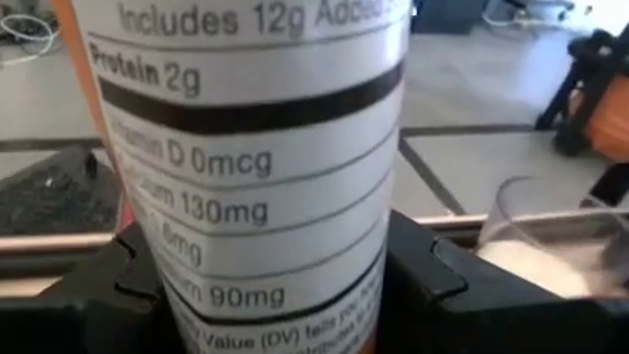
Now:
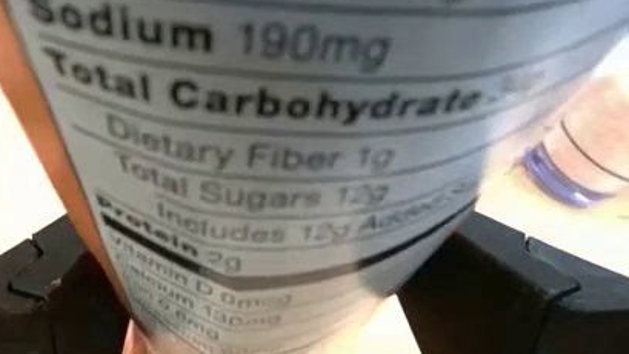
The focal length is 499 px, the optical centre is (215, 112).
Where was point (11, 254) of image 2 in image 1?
on the gripper
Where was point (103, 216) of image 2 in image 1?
on the gripper
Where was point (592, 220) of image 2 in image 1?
out of view
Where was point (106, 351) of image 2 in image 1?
on the gripper
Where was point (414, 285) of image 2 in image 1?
on the gripper
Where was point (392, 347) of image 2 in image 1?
out of view
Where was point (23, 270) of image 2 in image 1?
on the gripper
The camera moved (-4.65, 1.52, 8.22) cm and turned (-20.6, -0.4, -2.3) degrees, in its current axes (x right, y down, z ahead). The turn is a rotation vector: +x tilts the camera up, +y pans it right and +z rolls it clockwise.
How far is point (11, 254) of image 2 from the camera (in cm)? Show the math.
In image 1: it moves with the camera, so can't triangulate
Depth by eye ≈ 7.0 cm
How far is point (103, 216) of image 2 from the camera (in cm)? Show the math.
In image 1: it moves with the camera, so can't triangulate
Depth by eye ≈ 6.4 cm
